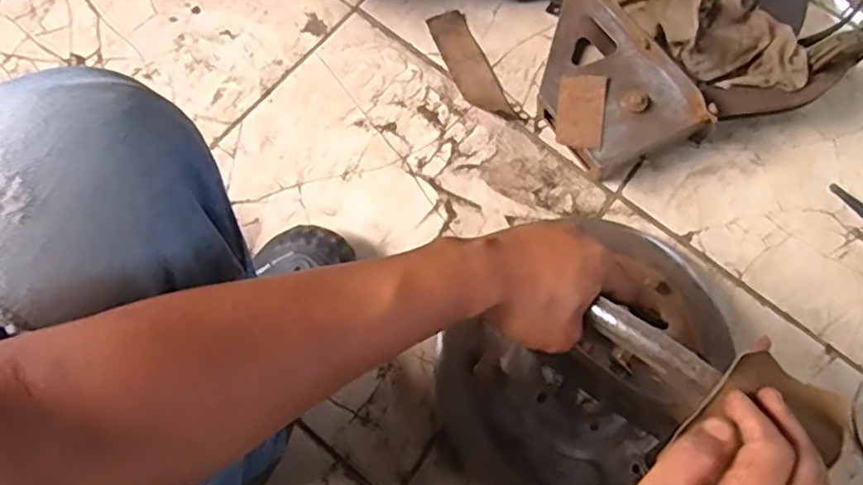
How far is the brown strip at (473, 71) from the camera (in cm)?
81.7
